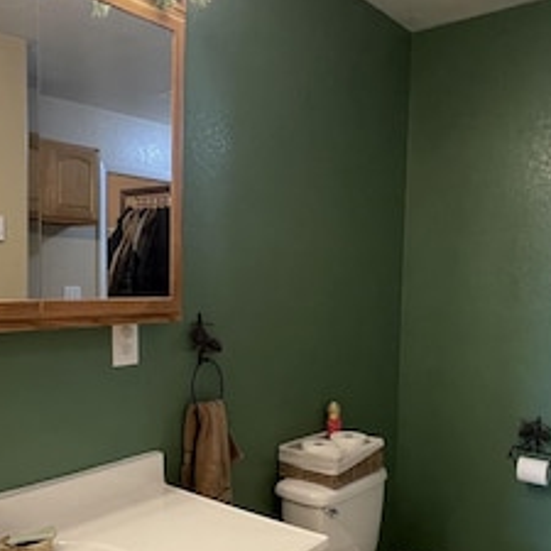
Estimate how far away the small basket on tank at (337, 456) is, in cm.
205.9
